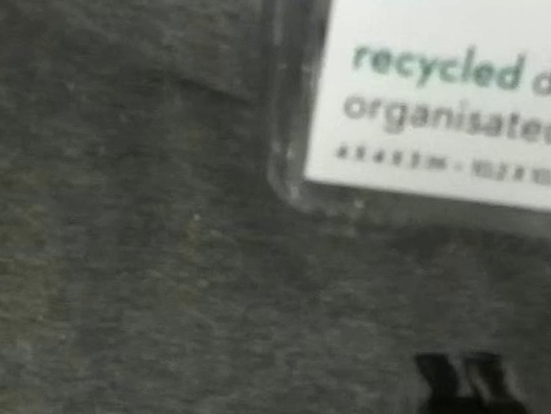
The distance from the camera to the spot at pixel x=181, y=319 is 22.5 centimetres.
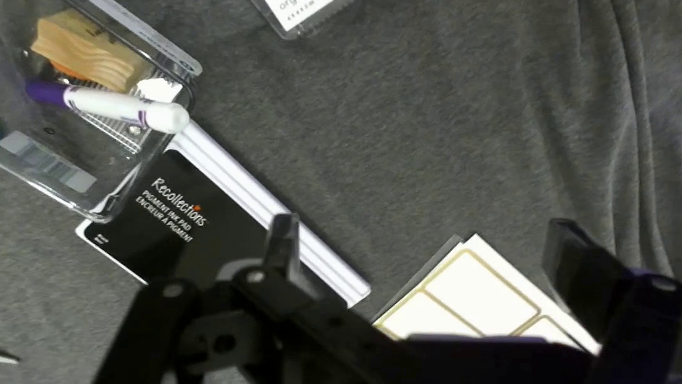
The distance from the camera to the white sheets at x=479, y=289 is 40.2 centimetres.
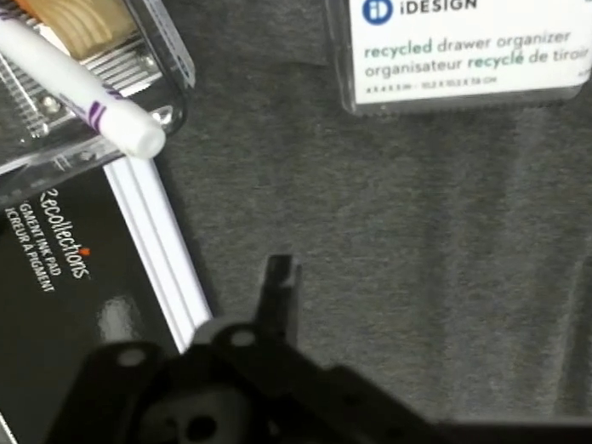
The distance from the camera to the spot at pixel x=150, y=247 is 31.8 centimetres.
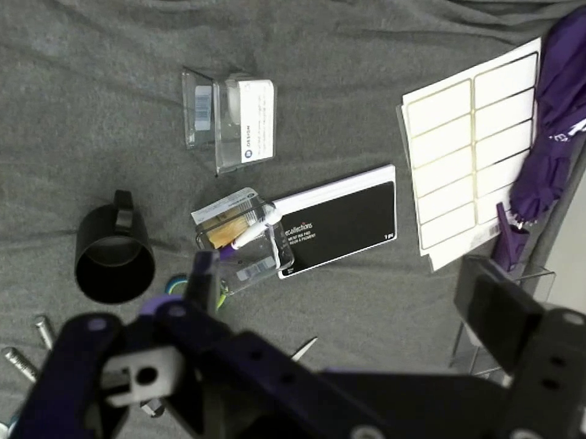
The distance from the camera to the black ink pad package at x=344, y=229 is 67.8 centimetres.
